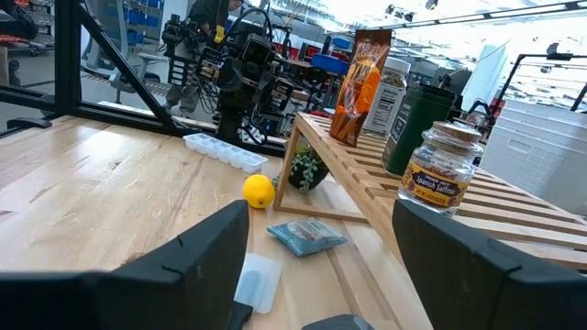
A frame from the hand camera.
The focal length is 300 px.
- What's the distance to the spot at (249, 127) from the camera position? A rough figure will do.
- 82 cm
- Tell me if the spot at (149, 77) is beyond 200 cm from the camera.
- yes
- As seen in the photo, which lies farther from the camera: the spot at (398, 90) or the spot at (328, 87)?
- the spot at (328, 87)
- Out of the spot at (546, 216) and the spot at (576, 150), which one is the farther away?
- the spot at (576, 150)
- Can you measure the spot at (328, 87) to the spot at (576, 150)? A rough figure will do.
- 390 cm
